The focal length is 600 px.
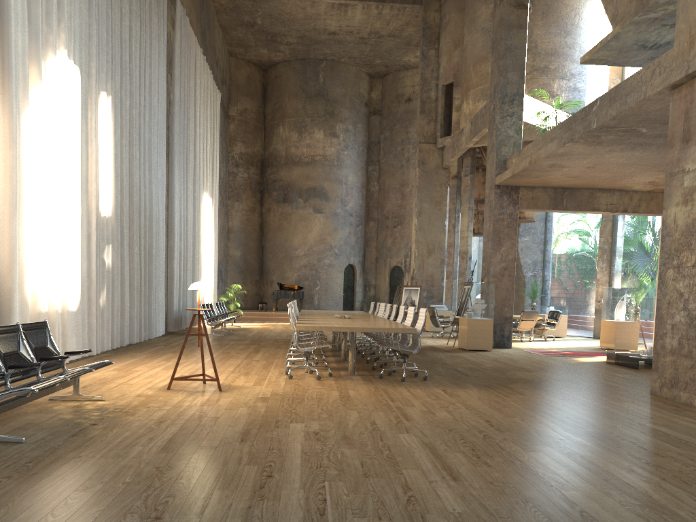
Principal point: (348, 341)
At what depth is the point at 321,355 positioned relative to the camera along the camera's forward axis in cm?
1029

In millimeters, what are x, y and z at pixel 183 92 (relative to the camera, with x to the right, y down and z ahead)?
(-4422, -6707, 16090)

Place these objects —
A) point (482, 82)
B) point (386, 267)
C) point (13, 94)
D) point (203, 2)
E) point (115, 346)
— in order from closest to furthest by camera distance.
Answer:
point (13, 94) → point (115, 346) → point (482, 82) → point (203, 2) → point (386, 267)

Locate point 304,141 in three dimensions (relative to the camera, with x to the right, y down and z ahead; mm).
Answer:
(-1936, -9003, 26789)

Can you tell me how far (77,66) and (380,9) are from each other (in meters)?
16.1

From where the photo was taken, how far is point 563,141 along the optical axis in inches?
405

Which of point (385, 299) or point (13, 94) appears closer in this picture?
point (13, 94)

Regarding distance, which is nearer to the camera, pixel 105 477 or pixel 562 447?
pixel 105 477

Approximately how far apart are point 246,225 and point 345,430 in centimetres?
2372

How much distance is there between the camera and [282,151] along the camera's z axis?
89.2 ft

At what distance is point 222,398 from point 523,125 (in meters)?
13.8

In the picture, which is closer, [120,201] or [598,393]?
[598,393]

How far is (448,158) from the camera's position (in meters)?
19.9

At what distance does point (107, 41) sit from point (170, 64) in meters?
5.64

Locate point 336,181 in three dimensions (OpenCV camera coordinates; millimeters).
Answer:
(-510, -7303, 27156)

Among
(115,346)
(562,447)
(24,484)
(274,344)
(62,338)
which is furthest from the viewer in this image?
(274,344)

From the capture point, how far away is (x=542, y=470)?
4.17 metres

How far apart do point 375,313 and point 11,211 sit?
8.35 meters

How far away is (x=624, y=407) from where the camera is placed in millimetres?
6763

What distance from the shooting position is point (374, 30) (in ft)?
77.2

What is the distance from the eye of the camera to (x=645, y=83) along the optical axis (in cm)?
825

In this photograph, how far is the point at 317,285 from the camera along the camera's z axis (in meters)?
27.3

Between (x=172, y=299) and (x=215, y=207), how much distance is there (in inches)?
295
